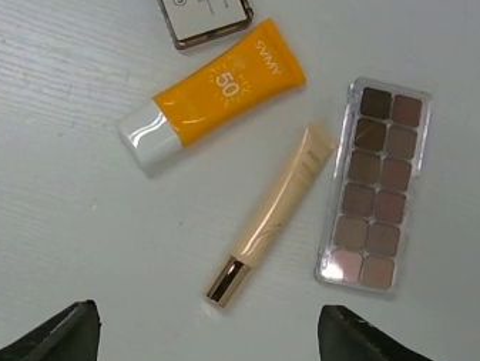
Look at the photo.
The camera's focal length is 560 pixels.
If objects are stored in an array ordered by image column, with index 0 at the left, which gets the last index: the eyeshadow palette or the beige tube? -> The eyeshadow palette.
When adding a border on one side to centre the eyeshadow palette, which side is left without a border, right or left? -> Left.
